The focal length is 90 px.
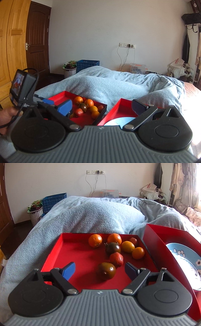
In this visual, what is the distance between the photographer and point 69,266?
116mm

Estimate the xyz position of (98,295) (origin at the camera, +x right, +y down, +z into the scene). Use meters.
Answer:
(-0.001, 0.035, 0.055)

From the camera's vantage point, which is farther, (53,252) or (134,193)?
(134,193)

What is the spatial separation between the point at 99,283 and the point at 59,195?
1.876m

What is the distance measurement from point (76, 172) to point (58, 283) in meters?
1.945

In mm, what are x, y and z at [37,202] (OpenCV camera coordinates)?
(-1245, -783, 1433)

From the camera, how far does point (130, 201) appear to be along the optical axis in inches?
36.63

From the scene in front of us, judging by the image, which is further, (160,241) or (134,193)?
(134,193)

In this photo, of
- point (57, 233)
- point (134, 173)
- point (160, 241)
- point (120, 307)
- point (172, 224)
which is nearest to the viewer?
point (120, 307)

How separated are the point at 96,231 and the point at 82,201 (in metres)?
0.552

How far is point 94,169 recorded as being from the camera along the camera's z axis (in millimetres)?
1423

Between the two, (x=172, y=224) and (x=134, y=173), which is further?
(x=134, y=173)

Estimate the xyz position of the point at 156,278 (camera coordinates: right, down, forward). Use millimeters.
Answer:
(60, 40, 82)

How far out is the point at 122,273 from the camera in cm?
20.6

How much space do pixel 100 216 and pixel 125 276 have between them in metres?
0.190

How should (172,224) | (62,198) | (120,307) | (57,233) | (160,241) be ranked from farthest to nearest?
(62,198), (172,224), (57,233), (160,241), (120,307)

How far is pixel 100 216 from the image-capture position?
286 mm

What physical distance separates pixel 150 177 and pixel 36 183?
258.8 centimetres

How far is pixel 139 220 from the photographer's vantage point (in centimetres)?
50.5

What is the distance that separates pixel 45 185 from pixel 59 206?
1289 mm

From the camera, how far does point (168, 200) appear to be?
1.633m

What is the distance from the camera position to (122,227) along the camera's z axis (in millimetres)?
379

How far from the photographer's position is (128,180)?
1.676m
